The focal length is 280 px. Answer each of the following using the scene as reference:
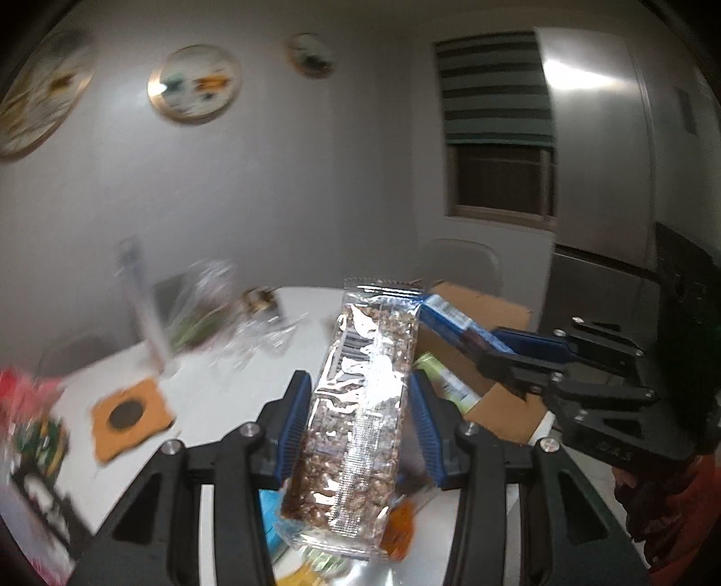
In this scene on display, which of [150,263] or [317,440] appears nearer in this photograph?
[317,440]

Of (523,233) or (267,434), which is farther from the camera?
(523,233)

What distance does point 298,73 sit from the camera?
1.028 metres

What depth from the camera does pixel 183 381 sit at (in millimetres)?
456

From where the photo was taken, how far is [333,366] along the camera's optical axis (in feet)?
0.416

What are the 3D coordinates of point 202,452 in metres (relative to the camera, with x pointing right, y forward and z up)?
(-0.049, 0.067, -0.046)

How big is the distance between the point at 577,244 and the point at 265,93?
1496 millimetres

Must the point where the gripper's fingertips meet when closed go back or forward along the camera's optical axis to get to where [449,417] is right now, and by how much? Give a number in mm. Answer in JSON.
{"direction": "back", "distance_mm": 45}

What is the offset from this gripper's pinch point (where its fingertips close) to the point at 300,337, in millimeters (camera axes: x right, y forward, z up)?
(-129, 470, -39)

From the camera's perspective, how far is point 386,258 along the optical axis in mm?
1948

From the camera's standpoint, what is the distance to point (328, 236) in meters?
1.527

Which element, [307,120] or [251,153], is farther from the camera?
[307,120]

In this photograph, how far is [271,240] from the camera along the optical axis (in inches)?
50.07

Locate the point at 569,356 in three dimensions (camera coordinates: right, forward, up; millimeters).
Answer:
(134, 136, -33)

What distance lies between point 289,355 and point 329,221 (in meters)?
1.114

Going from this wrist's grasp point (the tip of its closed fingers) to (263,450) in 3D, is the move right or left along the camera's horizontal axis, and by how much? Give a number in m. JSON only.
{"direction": "left", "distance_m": 0.028}

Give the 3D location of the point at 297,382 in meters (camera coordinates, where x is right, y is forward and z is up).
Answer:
(-0.025, 0.106, -0.031)

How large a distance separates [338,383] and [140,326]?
52.1 centimetres

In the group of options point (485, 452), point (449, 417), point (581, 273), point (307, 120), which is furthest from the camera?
point (307, 120)

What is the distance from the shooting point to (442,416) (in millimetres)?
85

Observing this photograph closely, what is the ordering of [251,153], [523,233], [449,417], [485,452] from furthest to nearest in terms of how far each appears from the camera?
[523,233]
[251,153]
[449,417]
[485,452]

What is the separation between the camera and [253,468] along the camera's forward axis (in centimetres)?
6.4

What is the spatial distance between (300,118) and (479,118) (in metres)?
1.187

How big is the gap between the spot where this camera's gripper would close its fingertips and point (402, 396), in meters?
0.026

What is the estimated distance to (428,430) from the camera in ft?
0.272

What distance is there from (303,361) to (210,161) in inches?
38.59

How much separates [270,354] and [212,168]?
91.2cm
